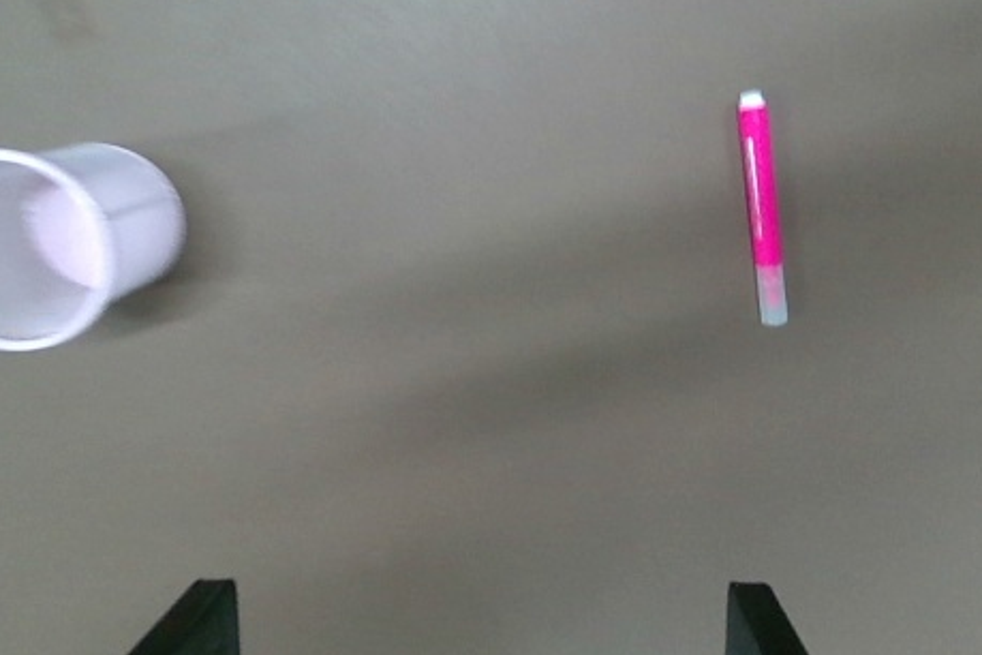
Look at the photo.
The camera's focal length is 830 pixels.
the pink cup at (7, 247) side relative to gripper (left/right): Left
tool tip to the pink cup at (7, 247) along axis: 10 in
